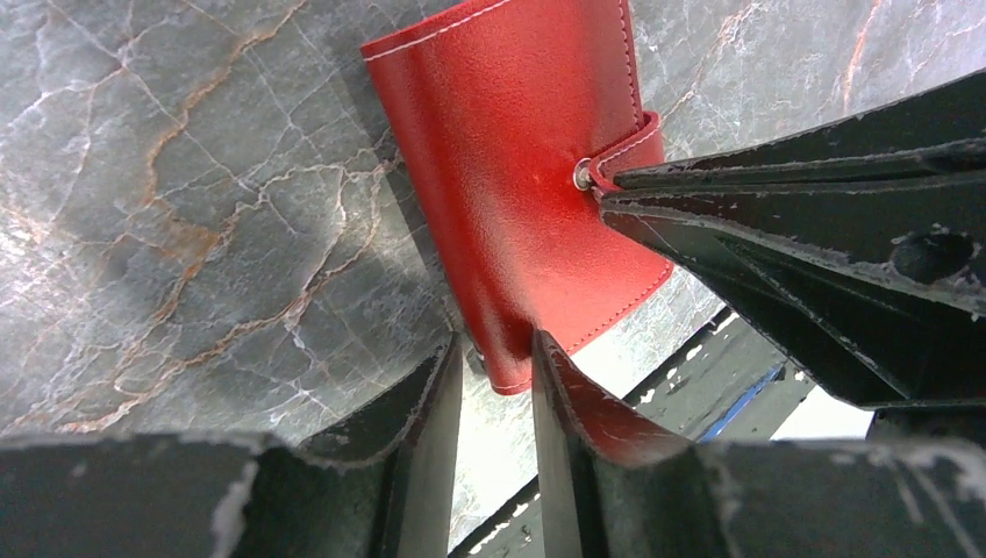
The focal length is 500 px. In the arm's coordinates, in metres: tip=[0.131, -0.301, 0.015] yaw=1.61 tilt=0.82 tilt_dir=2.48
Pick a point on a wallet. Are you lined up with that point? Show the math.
Wallet: pixel (505, 78)
Where the gripper would land if lowered vertically: (494, 343)
Offset right in the image ≈ -0.001 m
Offset up in the image ≈ 0.073 m
Image right, in the arm's axes = (cos(yaw), sin(yaw)) = (cos(1.61), sin(1.61)) = (-0.039, 0.999)
Image up, in the arm's axes = (-sin(yaw), cos(yaw)) = (-0.999, -0.039)
Move = offset right × image right + offset up × image up = -0.001 × (-0.039, 0.999) + 0.073 × (-0.999, -0.039) = (-0.073, -0.004) m
Goal = tip + move = (0.131, -0.301) + (-0.073, -0.004) = (0.058, -0.305) m
Distance to move = √((-0.073)² + (-0.004)²) = 0.073 m
Lined up (within 0.02 m)? 0.073 ≥ 0.02, so no
